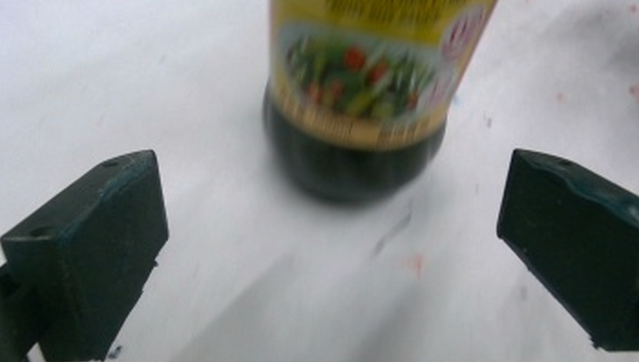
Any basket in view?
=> Nope
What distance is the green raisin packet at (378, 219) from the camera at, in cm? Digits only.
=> Not in frame
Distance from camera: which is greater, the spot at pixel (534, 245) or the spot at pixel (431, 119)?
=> spot at pixel (431, 119)
